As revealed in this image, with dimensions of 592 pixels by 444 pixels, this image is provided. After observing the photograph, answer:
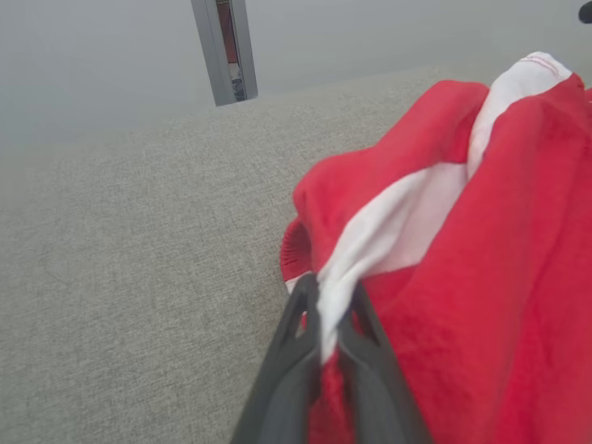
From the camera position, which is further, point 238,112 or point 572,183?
point 238,112

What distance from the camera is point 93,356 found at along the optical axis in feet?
0.516

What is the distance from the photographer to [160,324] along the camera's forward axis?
6.54 inches

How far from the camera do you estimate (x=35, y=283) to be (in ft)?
0.631

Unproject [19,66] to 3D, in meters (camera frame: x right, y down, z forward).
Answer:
(-0.330, -0.186, 0.514)

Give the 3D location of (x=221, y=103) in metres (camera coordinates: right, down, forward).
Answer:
(-0.108, -0.175, 0.619)

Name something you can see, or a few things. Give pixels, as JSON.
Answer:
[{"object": "garment", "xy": [530, 272]}]

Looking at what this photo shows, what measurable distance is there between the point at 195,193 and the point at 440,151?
0.143 m

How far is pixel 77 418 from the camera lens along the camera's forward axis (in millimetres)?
138

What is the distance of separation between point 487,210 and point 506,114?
6.7 cm

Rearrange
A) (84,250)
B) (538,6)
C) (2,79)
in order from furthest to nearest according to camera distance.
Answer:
(538,6)
(2,79)
(84,250)

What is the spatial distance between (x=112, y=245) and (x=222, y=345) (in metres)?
0.090

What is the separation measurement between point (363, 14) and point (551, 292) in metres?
0.583

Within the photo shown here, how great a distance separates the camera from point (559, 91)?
198 mm

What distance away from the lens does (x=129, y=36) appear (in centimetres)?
53.6

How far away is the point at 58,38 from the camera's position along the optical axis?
0.513 m

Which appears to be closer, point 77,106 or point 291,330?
point 291,330

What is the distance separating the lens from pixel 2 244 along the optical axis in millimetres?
220
